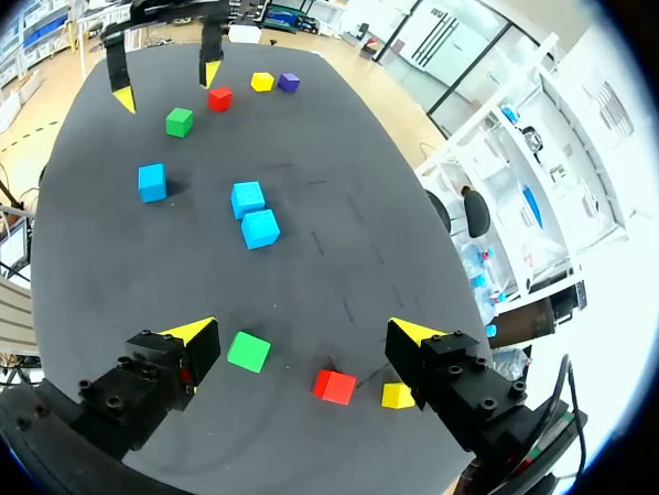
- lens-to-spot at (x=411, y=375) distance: 8.3 centimetres
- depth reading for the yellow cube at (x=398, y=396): 22.5 centimetres
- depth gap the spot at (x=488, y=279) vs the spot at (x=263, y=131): 84.2 centimetres
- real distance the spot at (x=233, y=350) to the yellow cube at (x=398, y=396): 19.3 centimetres
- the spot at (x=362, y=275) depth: 29.9 centimetres
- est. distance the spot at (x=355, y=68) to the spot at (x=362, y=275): 326.9 centimetres
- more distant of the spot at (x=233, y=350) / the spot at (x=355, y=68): The spot at (x=355, y=68)
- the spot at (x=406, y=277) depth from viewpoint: 33.4 centimetres
